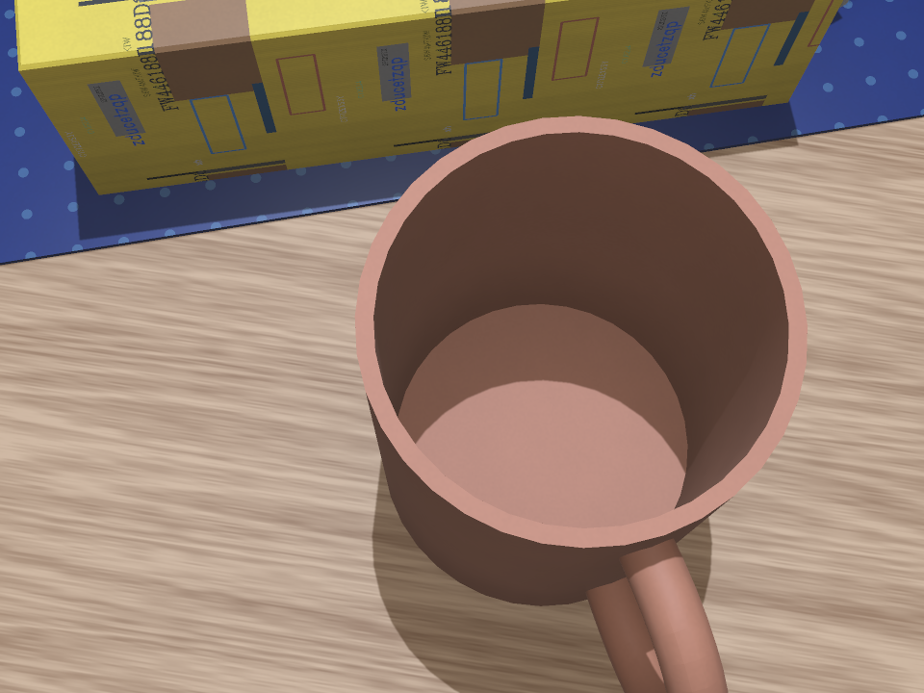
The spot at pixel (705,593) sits 11.3 inches from the camera.
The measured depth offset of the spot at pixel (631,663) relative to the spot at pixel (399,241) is 1.6 inches.
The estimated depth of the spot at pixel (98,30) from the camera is 10.0 inches.
